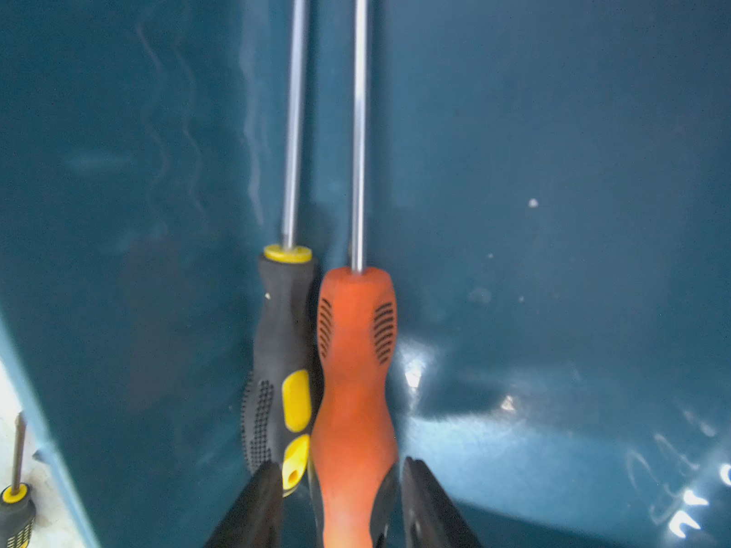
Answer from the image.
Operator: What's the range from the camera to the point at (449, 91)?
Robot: roughly 3.1 inches
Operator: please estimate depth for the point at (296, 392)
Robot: roughly 3.7 inches
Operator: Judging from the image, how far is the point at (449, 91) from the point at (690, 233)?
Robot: roughly 2.4 inches
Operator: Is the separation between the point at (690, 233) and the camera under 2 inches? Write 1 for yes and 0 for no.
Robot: 0
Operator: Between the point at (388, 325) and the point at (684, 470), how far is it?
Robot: roughly 3.6 inches
